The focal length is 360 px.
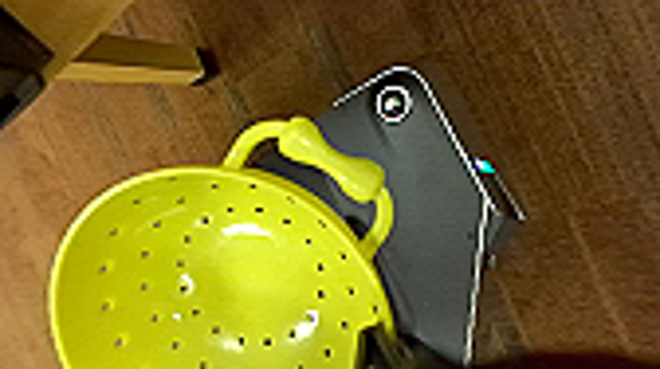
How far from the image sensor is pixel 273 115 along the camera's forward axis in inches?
38.95

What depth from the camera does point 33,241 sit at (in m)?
1.959

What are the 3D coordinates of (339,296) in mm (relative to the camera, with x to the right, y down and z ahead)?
(4, 46, 146)

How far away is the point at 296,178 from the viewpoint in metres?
0.679

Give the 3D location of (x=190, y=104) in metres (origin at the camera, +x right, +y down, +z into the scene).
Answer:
(-0.438, -0.255, 1.122)

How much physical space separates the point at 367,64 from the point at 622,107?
506 mm

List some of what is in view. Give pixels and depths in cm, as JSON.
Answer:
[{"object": "yellow perforated bowl", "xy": [218, 284], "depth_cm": 15.4}]

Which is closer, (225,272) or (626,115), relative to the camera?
(225,272)

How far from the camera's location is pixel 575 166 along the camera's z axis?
2.297 ft

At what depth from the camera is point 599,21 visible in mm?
638

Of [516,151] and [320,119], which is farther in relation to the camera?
[516,151]

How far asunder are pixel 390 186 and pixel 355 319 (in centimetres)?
43.5

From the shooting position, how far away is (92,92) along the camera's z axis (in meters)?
1.357

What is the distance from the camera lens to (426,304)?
1.914 feet

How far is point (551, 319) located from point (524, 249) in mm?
171

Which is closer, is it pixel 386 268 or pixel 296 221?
pixel 296 221

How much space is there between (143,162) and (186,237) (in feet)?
4.351

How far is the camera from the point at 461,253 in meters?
0.529
